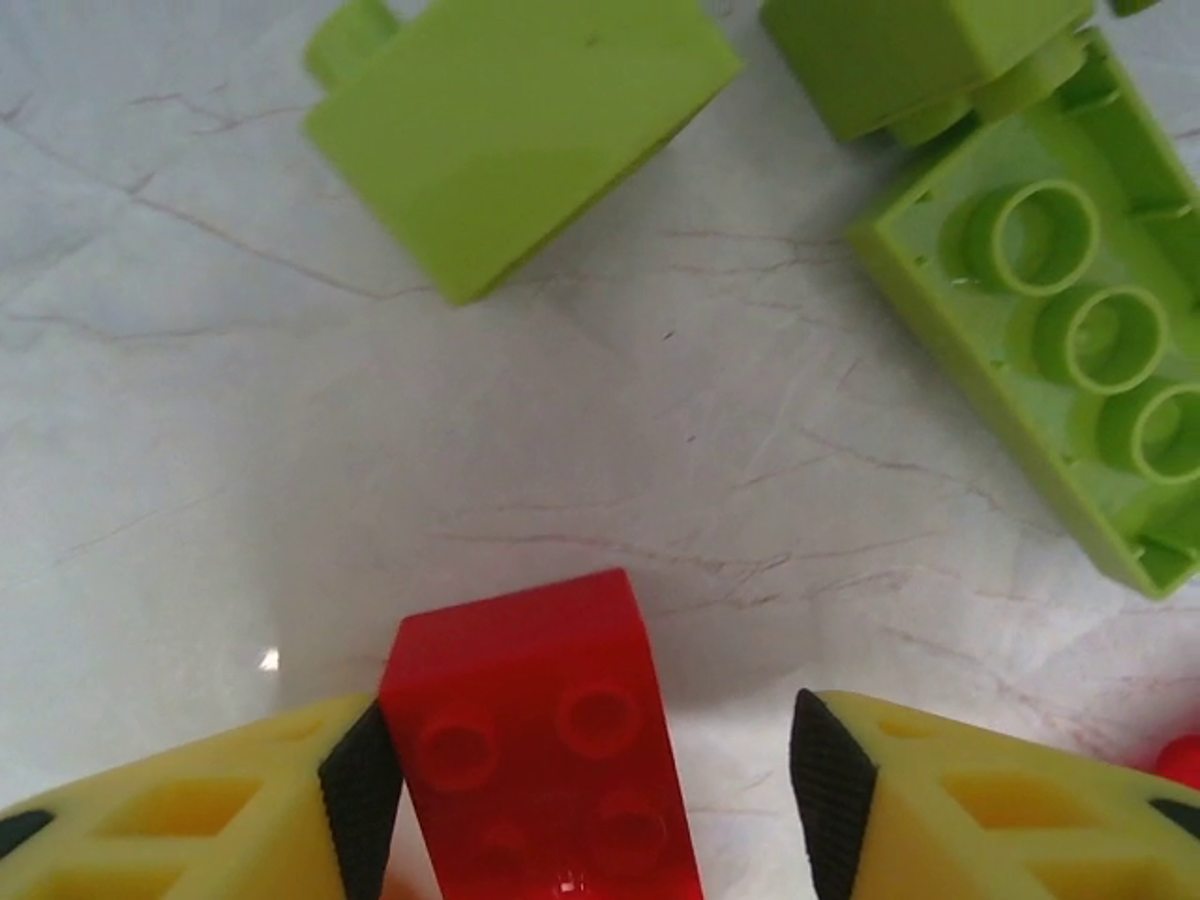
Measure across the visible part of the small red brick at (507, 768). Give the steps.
True size ≈ 3.0 cm
Edge pixels: (410, 791), (666, 731)
Size in pixels = sqrt((666 - 410)^2 + (791 - 731)^2) = 263 px
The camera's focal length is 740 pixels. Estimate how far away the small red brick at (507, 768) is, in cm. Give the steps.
Depth = focal length * true size / size in pixels = 740 * 3.0 / 263 = 8.4 cm
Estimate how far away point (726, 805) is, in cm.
11.2
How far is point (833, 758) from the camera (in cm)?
7.9
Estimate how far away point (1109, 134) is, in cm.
8.3
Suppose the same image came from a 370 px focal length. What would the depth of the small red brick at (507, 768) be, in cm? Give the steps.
Depth = focal length * true size / size in pixels = 370 * 3.0 / 263 = 4.2 cm
